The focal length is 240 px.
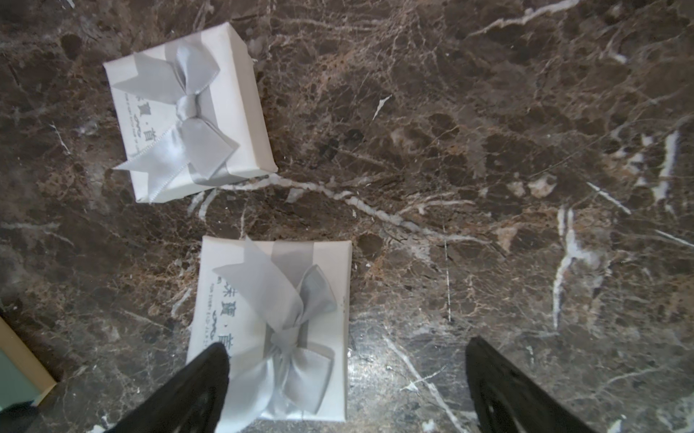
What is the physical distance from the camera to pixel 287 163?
162 mm

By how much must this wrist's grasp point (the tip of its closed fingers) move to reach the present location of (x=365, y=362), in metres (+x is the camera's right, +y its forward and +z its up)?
(0.013, 0.066, -0.041)

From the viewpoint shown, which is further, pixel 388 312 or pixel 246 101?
pixel 388 312

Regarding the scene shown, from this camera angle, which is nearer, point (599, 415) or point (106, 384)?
point (599, 415)

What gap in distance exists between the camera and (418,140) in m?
0.155

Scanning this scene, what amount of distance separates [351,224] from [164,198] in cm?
11.2

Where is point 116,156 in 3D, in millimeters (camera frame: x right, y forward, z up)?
(-162, 171, 39)

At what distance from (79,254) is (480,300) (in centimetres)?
28.0

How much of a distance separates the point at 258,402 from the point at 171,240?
0.396ft

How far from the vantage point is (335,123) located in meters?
0.159

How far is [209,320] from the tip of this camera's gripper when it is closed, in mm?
75

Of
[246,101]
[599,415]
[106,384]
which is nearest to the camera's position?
[246,101]

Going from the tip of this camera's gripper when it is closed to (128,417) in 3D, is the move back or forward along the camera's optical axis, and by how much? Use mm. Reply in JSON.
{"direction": "back", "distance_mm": 33}

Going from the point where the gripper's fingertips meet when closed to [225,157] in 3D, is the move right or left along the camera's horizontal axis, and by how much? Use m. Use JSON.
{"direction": "left", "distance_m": 0.061}

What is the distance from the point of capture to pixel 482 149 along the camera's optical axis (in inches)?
5.99

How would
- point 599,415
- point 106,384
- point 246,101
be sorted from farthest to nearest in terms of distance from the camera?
point 106,384, point 599,415, point 246,101

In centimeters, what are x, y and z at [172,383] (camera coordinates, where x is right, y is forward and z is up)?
(-5.2, 7.2, -4.7)

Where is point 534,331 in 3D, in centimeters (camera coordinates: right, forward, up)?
(11.9, 15.3, -6.8)

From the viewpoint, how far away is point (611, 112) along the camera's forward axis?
0.479 feet

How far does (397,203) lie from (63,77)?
25.0 centimetres

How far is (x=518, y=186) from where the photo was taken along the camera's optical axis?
0.496 ft

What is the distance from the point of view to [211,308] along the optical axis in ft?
0.404

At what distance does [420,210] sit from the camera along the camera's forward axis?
156mm

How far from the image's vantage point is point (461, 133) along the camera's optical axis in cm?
15.3

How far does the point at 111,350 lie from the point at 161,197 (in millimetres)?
127

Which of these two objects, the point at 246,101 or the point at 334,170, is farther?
the point at 334,170

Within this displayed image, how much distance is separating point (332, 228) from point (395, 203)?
44 mm
